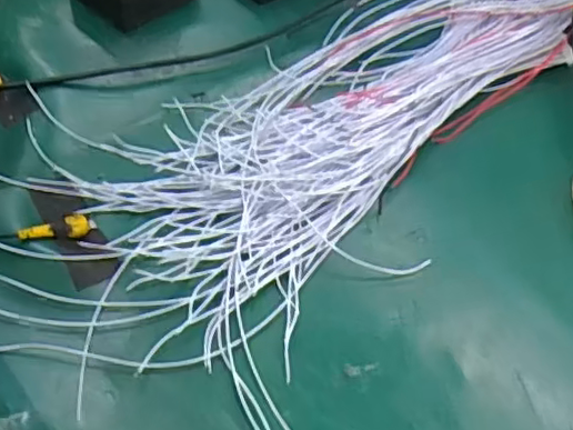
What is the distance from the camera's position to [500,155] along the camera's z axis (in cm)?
50.7

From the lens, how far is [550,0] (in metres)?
0.569

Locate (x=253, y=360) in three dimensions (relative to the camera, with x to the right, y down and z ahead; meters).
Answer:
(-0.018, 0.078, 0.371)

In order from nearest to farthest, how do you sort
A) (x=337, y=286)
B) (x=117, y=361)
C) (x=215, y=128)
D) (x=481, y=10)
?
(x=117, y=361)
(x=337, y=286)
(x=215, y=128)
(x=481, y=10)

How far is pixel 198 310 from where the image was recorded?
1.231ft

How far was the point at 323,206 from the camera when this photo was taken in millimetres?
435

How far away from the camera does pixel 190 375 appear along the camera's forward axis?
362mm

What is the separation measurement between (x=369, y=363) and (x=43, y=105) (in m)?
0.281

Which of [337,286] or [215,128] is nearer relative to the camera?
[337,286]

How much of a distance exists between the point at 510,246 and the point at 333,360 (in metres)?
0.148

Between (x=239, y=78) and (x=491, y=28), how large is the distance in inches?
7.74

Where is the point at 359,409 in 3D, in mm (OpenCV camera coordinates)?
(38, 102, 366)

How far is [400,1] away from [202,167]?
0.766 ft

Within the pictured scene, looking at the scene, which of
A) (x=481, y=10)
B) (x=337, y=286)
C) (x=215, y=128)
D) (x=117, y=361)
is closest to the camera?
(x=117, y=361)

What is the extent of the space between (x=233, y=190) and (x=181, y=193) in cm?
3.2

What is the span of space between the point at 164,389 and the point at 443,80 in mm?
290

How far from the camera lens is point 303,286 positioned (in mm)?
407

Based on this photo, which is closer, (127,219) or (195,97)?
(127,219)

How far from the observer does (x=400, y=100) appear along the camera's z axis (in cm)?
48.3

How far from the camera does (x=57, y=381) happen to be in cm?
34.6

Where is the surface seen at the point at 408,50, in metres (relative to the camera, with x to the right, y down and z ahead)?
(0.092, -0.125, 0.547)

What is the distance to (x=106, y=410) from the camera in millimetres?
342
